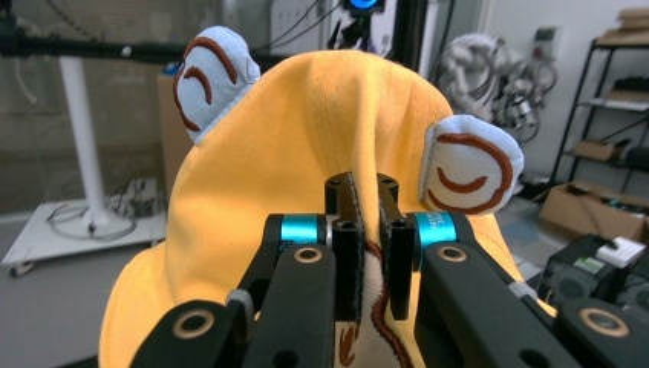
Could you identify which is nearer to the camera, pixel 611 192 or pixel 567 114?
pixel 611 192

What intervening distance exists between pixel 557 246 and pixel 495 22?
2227mm

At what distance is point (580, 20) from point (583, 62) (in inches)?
12.74

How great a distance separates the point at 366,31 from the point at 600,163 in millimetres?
2287

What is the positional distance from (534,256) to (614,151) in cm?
108.4

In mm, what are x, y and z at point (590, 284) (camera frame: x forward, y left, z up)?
(1152, -928, -352)

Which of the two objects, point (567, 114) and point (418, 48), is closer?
point (418, 48)

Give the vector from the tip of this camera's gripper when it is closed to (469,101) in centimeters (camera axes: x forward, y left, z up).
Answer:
(234.2, -106.4, 60.9)

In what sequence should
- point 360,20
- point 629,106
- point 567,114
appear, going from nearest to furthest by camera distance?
point 360,20
point 629,106
point 567,114

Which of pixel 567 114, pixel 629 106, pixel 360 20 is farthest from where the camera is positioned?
pixel 567 114

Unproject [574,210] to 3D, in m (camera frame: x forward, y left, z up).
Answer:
(2.090, -1.586, -0.173)

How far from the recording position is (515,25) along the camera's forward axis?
3.017 m

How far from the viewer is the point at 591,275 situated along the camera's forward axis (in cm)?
116.3

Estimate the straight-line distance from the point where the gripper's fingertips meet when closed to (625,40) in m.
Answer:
3.019

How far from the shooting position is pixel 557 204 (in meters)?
2.170

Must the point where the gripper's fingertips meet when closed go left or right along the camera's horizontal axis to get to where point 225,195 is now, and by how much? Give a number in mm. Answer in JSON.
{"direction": "left", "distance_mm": 60}

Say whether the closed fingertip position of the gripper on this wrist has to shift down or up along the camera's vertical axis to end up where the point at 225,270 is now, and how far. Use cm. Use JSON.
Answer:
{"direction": "down", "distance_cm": 3.7}

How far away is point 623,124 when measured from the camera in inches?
97.73

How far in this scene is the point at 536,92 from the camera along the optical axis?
2699mm

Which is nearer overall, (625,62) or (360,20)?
(360,20)

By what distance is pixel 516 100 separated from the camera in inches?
101.31

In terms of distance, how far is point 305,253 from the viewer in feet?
0.238

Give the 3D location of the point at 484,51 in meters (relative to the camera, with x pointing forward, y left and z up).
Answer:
(2.486, -1.205, 0.992)

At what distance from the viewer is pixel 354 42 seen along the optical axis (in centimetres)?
109.5

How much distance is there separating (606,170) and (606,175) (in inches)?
1.37

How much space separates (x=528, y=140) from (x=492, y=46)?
38.33 inches

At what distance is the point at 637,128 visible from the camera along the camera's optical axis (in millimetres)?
2421
